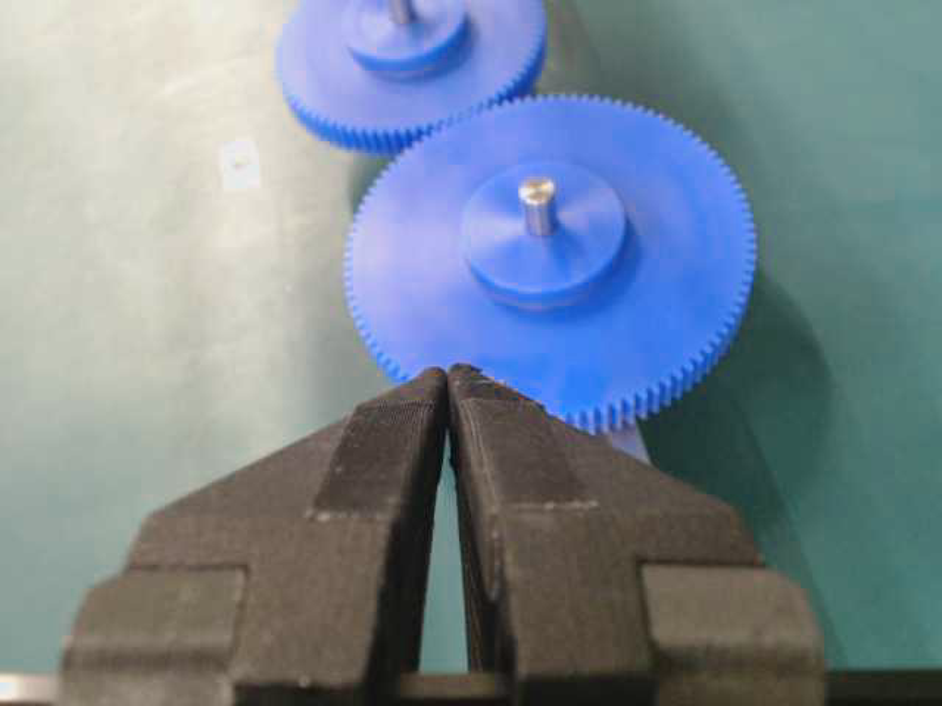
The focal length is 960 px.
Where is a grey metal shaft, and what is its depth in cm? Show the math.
Position in the image: (537, 191)
Endpoints: (536, 178), (539, 236)
Size in the image = √((539 − 536)² + (236 − 178)²) = 58 px
True size ≈ 2.0 cm
Depth = focal length × true size / size in the image = 960 × 2.0 / 58 = 33.1 cm
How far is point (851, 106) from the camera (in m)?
0.42
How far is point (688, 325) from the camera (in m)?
0.32
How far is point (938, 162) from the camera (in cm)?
40.1
